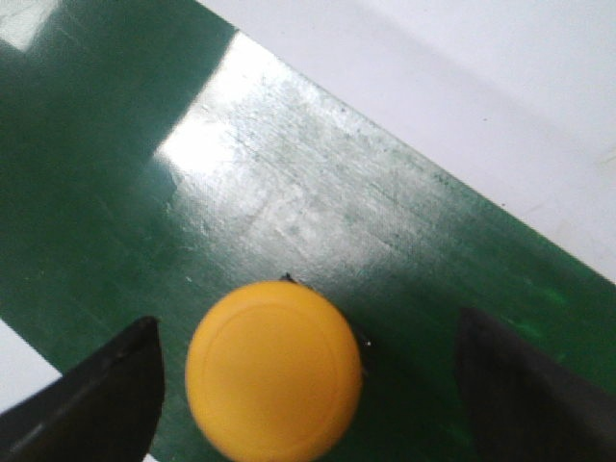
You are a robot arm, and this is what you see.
camera distance the spot at pixel (602, 122) minus the spot at pixel (155, 230): 61 mm
camera distance the spot at pixel (255, 64) minus the spot at pixel (193, 384): 87 mm
the spot at pixel (588, 307) depth: 167 mm
